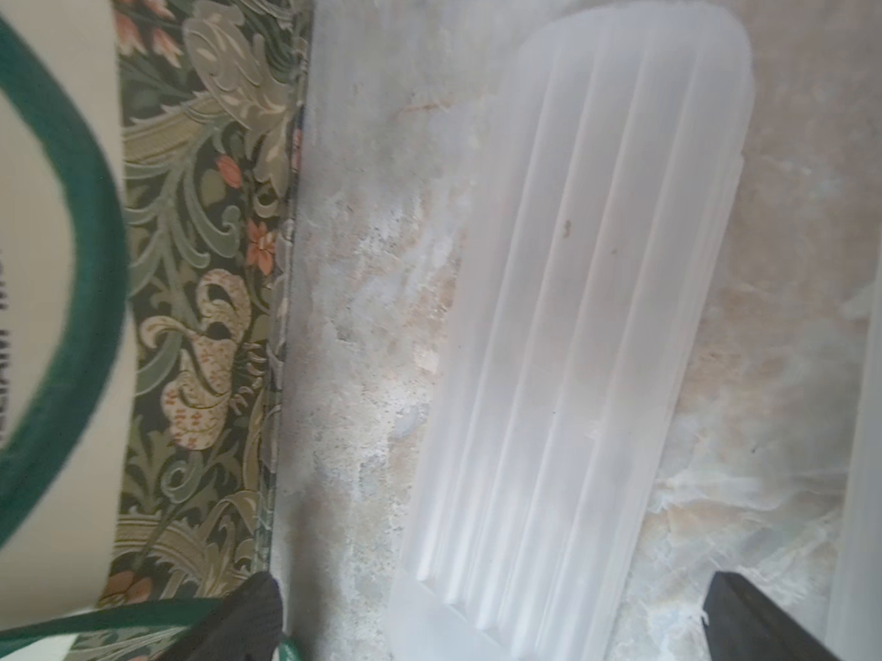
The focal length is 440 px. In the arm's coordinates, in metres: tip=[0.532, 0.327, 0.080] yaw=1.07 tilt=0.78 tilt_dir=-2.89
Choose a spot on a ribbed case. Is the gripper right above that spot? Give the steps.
Ribbed case: at (568, 344)
Where the gripper would land: (596, 515)
Error right in the picture ≈ -0.009 m
Error up in the picture ≈ 0.052 m
Picture right, in the arm's axes = (cos(yaw), sin(yaw)) = (cos(1.07), sin(1.07)) = (0.480, 0.877)
Picture up, in the arm's axes = (-sin(yaw), cos(yaw)) = (-0.877, 0.480)
Move = error right × picture right + error up × picture up = -0.009 × (0.480, 0.877) + 0.052 × (-0.877, 0.480) = (-0.050, 0.017) m
Goal = tip + move = (0.532, 0.327) + (-0.050, 0.017) = (0.482, 0.344) m
Length of the move = √((-0.050)² + 0.017²) = 0.053 m
Lined up (within 0.02 m)? 0.053 ≥ 0.02, so no
